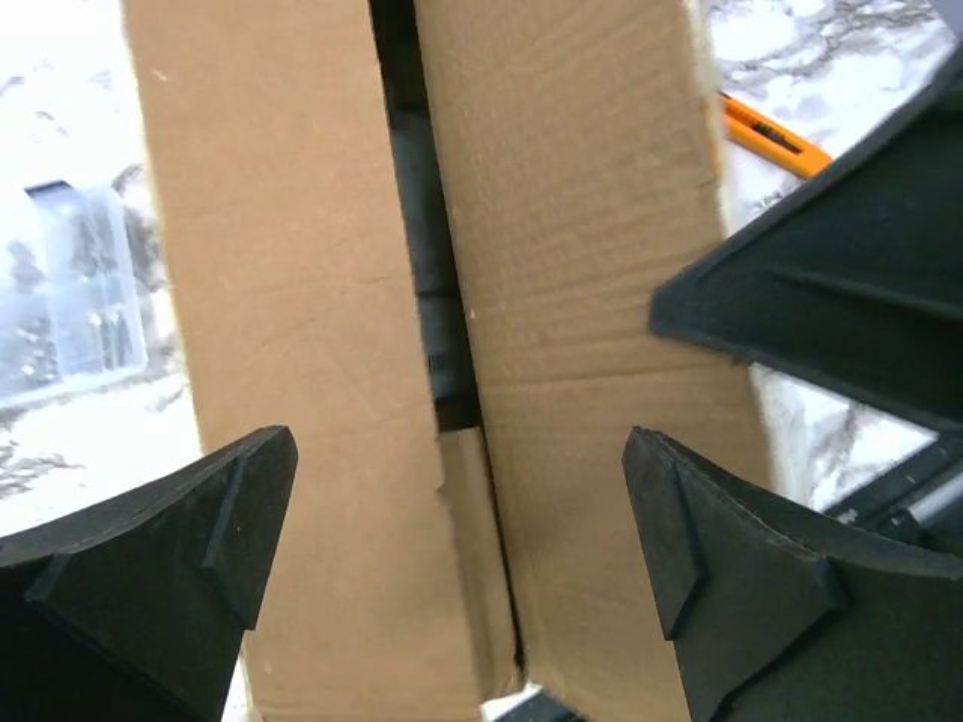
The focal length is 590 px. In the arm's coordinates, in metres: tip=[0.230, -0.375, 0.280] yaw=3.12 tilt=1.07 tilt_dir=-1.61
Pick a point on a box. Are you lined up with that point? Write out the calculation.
Box: pixel (437, 579)
Spot straight below the gripper: (466, 461)
Error right in the picture ≈ -0.011 m
Error up in the picture ≈ -0.047 m
Picture right, in the arm's axes = (cos(yaw), sin(yaw)) = (cos(3.12), sin(3.12)) = (-1.000, 0.022)
Picture up, in the arm's axes = (-sin(yaw), cos(yaw)) = (-0.022, -1.000)
Move = error right · picture right + error up · picture up = -0.011 · (-1.000, 0.022) + (-0.047) · (-0.022, -1.000) = (0.012, 0.047) m
Target = tip + move = (0.230, -0.375) + (0.012, 0.047) = (0.242, -0.328) m
Length of the move = √(0.012² + 0.047²) = 0.049 m
Lined up (within 0.02 m)? 0.049 ≥ 0.02, so no
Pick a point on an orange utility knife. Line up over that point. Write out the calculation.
Orange utility knife: pixel (754, 131)
Spot straight below the gripper: (466, 461)
Error right in the picture ≈ 0.213 m
Error up in the picture ≈ 0.248 m
Picture right, in the arm's axes = (cos(yaw), sin(yaw)) = (cos(3.12), sin(3.12)) = (-1.000, 0.022)
Picture up, in the arm's axes = (-sin(yaw), cos(yaw)) = (-0.022, -1.000)
Move = error right · picture right + error up · picture up = 0.213 · (-1.000, 0.022) + 0.248 · (-0.022, -1.000) = (-0.218, -0.243) m
Target = tip + move = (0.230, -0.375) + (-0.218, -0.243) = (0.012, -0.618) m
Length of the move = √((-0.218)² + (-0.243)²) = 0.326 m
Lined up already (within 0.02 m)? 0.326 ≥ 0.02, so no
